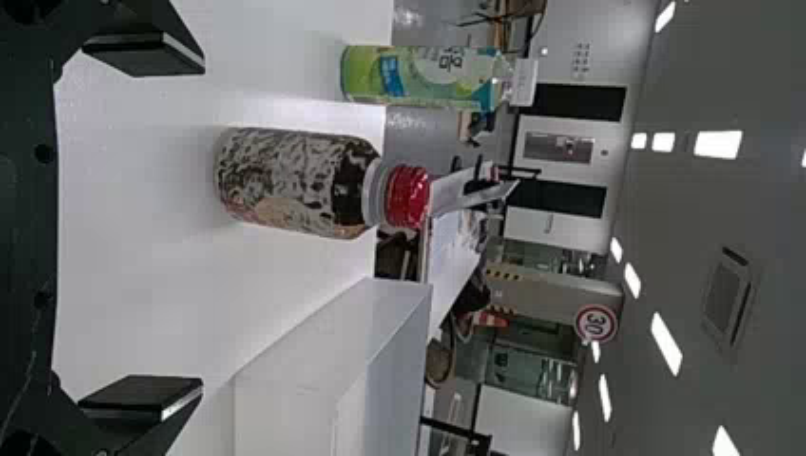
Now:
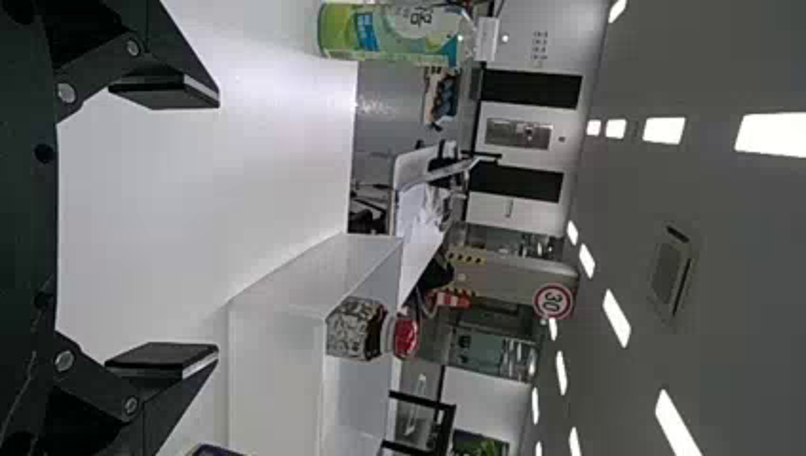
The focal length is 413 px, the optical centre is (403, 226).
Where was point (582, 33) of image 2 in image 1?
[627, 43]
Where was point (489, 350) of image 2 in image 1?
[527, 370]
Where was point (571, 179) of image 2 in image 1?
[615, 194]
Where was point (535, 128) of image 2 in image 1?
[576, 141]
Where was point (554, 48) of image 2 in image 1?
[596, 60]
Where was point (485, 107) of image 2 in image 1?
[524, 121]
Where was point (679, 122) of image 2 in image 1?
[735, 136]
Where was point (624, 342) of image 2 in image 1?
[675, 370]
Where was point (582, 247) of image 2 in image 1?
[627, 266]
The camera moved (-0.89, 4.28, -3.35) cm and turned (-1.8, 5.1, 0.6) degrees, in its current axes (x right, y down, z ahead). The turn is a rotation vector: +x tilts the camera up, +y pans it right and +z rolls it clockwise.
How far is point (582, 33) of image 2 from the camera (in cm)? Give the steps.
Match in image 1: (627, 43)
Lens distortion: small
Without the rotation = (627, 43) rotated by (1.8, -5.1, -0.6) degrees = (582, 33)
Parallax in x = 582 - 582 = 0 px, too small to triangulate
Depth ~ 896.8 cm
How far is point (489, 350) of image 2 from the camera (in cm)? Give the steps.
Match in image 1: (527, 370)
Lens distortion: small
Without the rotation = (527, 370) rotated by (1.8, -5.1, -0.6) degrees = (488, 352)
Parallax in y = 352 - 350 = 2 px, too small to triangulate
Depth ~ 1179.4 cm
